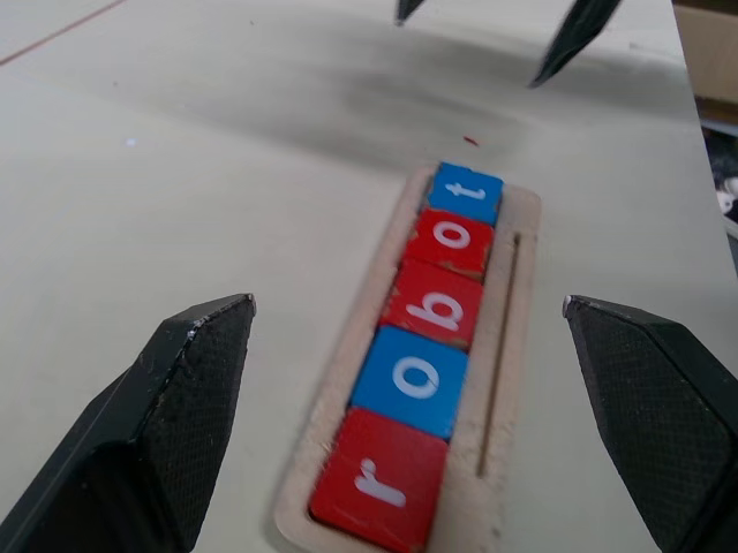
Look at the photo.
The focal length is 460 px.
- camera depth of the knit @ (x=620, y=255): Not in view
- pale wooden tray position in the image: (x=498, y=380)
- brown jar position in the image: Not visible
